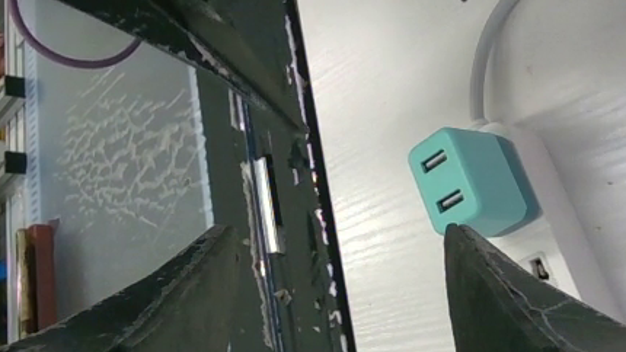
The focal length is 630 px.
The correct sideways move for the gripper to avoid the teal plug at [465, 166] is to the left.
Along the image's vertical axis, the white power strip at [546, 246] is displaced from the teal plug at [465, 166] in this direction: down.
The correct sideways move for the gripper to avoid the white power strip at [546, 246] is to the left.
